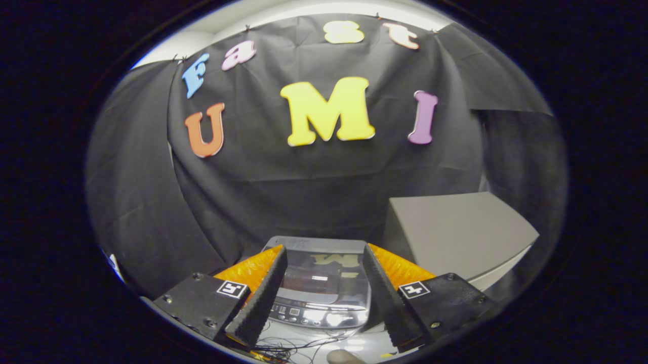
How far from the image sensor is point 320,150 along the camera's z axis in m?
0.676

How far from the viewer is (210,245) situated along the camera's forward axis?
804 mm

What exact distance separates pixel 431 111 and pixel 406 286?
31.83 inches

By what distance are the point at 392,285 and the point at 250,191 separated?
821mm

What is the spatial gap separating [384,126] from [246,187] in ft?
2.416

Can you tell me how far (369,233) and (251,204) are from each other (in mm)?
679

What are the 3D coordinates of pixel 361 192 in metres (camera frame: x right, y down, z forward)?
(0.153, 0.046, 0.757)

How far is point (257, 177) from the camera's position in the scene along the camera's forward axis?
28.94 inches

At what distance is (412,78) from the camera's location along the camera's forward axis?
512 mm

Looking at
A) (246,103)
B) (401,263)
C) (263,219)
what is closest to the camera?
(401,263)

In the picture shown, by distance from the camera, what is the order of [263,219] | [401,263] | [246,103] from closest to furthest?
[401,263] < [246,103] < [263,219]

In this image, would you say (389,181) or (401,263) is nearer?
(401,263)

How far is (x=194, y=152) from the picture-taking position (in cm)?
66.6

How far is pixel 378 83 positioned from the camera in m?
0.539

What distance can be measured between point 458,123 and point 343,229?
900mm

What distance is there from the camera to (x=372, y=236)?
87.6 centimetres

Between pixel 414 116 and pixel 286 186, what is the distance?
27.67 inches

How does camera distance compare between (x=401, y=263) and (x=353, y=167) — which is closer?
(x=401, y=263)

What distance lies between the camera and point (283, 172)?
722 mm

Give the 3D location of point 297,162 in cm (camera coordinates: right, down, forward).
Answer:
(-13.7, -10.7, 70.1)

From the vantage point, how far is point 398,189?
0.749m

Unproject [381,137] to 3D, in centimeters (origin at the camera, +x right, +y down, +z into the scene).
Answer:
(22.6, -22.6, 64.8)

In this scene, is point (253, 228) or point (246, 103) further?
point (253, 228)
